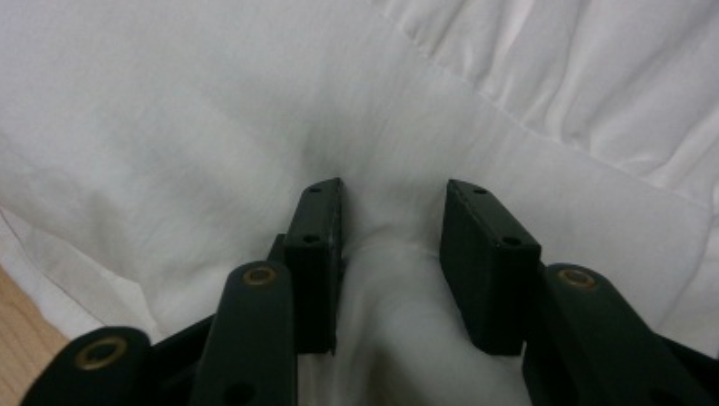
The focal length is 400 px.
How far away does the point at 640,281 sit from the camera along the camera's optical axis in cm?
14.8

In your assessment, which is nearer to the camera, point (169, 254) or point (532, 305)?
point (532, 305)

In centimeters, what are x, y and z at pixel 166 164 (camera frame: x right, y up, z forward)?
(-6.8, 1.4, 13.7)

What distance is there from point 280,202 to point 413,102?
61 mm

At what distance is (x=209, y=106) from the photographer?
0.142 meters

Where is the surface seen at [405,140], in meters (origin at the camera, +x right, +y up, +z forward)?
(0.017, 0.023, 0.145)

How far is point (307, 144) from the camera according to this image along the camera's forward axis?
0.479 ft

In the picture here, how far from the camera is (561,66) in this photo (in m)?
0.151

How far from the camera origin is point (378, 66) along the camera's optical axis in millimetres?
144

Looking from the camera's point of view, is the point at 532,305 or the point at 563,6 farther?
the point at 563,6

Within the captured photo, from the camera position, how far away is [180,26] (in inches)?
5.61

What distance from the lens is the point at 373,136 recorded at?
5.71 inches

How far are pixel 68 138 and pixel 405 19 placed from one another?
0.126 meters

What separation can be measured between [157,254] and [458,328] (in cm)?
9.9

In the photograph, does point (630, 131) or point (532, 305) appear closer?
point (532, 305)

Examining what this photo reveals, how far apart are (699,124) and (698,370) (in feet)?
0.450

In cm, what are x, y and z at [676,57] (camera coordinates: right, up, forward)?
(12.6, 5.8, 15.8)

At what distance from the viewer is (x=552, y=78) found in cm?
15.0

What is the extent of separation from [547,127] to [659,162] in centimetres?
5.1

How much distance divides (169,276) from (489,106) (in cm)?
12.8

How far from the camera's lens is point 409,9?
145 mm
